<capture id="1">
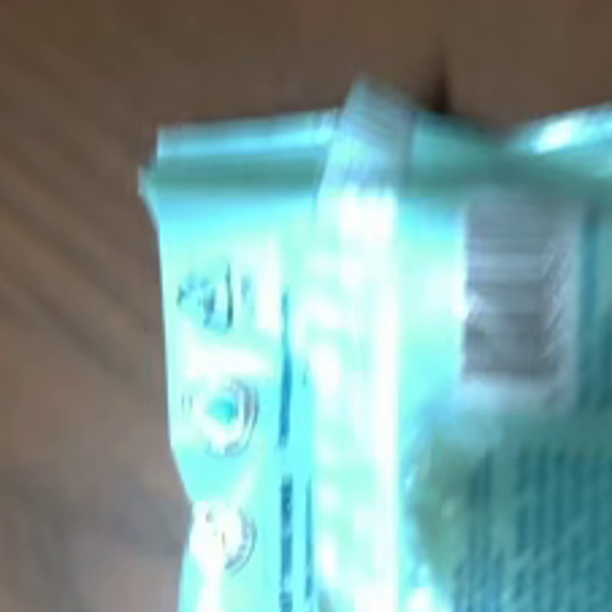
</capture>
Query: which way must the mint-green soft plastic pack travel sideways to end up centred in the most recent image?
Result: left
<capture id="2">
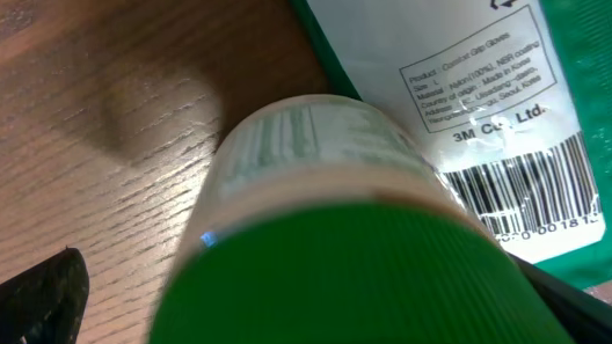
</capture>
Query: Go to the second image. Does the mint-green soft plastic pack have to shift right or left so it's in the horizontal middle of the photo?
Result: left
